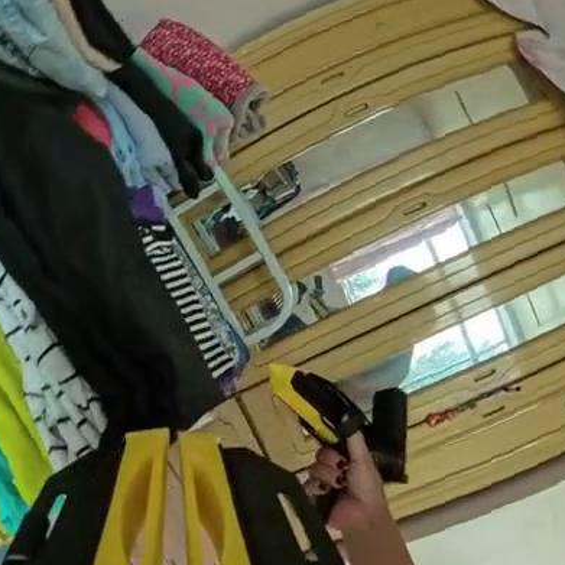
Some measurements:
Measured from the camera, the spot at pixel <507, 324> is 1.81 metres away.
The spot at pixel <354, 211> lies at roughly 1.64 metres from the camera.
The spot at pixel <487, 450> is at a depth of 1.74 metres.
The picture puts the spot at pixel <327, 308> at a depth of 1.63 metres.
